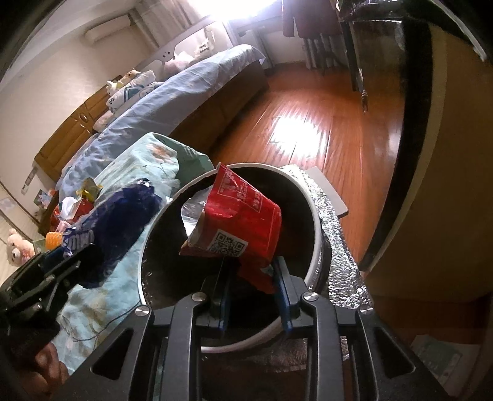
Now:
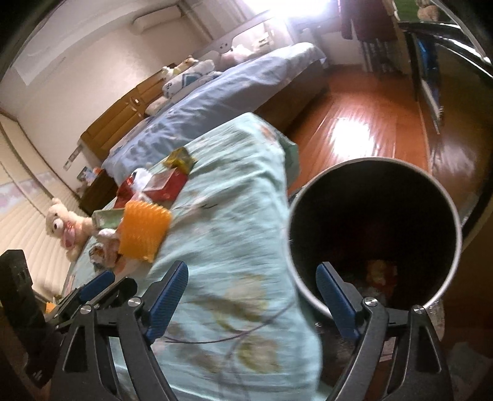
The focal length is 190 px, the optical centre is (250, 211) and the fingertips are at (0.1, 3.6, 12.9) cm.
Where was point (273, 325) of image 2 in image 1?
[108, 329]
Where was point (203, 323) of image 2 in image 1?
[85, 325]
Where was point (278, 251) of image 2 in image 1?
[119, 271]
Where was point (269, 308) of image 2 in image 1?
[106, 316]
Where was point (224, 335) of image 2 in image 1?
[91, 334]
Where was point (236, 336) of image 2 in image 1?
[95, 335]
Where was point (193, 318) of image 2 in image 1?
[81, 322]
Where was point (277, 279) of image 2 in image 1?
[113, 294]
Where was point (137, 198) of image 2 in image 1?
[61, 226]
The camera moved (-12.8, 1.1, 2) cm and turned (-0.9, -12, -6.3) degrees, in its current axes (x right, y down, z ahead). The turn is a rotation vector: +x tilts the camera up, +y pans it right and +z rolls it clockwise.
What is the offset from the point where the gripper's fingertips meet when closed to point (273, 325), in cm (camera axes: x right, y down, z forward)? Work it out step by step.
Match in image 1: (108, 329)
Lens distortion: too large to triangulate
Depth ≈ 11.5 cm
Right of the camera ≈ 1.6 cm
Down from the camera ≈ 7.9 cm
From the fingertips = (right, down, depth) − fingertips = (1.6, 7.9, 11.5) − (0.1, 3.6, 12.9) = (1.5, 4.3, -1.4) cm
Between the fingers? no
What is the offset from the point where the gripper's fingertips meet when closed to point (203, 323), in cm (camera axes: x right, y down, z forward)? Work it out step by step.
Match in image 1: (85, 325)
Lens distortion: too large to triangulate
Depth ≈ 13.7 cm
Right of the camera ≈ -3.9 cm
Down from the camera ≈ 9.4 cm
From the fingertips = (right, down, depth) − fingertips = (-3.9, 9.4, 13.7) − (0.1, 3.6, 12.9) = (-4.0, 5.8, 0.8) cm
Between the fingers? no
